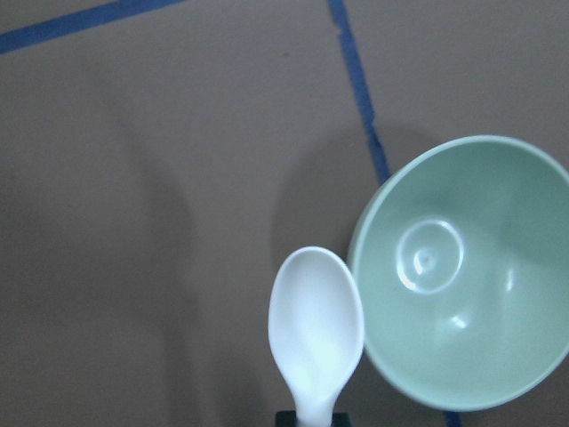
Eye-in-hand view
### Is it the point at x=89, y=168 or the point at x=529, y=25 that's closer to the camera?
point at x=89, y=168

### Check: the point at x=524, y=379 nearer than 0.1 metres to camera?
No

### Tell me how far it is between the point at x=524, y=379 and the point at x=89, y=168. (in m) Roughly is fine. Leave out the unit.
0.26

